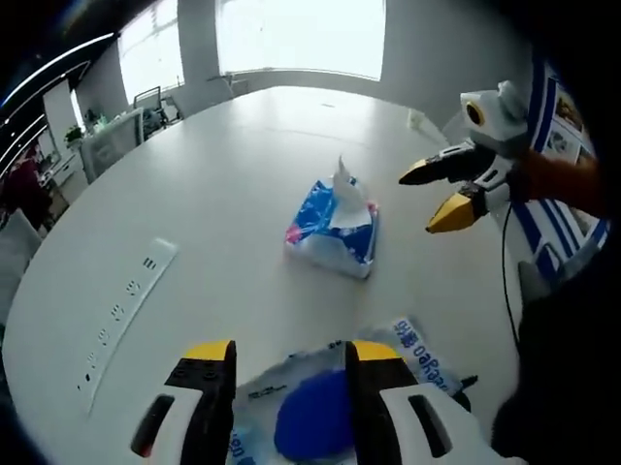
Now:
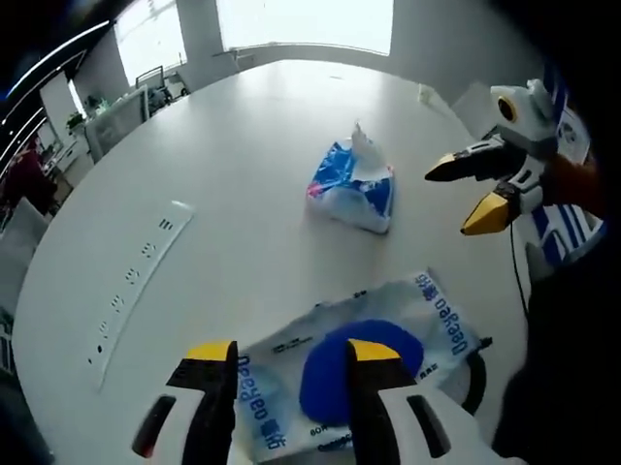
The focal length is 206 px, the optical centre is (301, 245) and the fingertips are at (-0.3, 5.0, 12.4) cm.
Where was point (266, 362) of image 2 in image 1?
[244, 405]
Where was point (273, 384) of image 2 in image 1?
[249, 426]
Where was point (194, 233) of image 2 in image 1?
[177, 274]
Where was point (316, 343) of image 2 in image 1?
[291, 391]
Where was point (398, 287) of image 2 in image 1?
[376, 334]
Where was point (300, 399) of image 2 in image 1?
[275, 441]
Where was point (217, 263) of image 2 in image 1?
[197, 307]
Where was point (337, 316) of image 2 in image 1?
[311, 365]
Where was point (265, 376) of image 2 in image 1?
[242, 418]
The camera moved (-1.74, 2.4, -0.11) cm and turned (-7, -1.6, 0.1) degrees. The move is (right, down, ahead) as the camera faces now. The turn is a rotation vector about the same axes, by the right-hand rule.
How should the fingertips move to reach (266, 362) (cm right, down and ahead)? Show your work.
Match in image 1: (244, 405)
Lens distortion: too large to triangulate
Depth ≈ 14.8 cm
Right of the camera ≈ -2.9 cm
Down from the camera ≈ 9.7 cm
Offset = (right, down, depth) - fingertips = (-2.9, 9.7, 14.8) - (-0.3, 5.0, 12.4) = (-2.6, 4.7, 2.4) cm
Would closing now pinch that exact spot? no
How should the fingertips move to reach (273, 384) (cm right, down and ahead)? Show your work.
Match in image 1: (249, 426)
Lens distortion: too large to triangulate
Depth ≈ 13.9 cm
Right of the camera ≈ -2.3 cm
Down from the camera ≈ 11.4 cm
Offset = (right, down, depth) - fingertips = (-2.3, 11.4, 13.9) - (-0.3, 5.0, 12.4) = (-2.0, 6.4, 1.5) cm
Would closing now pinch that exact spot? no
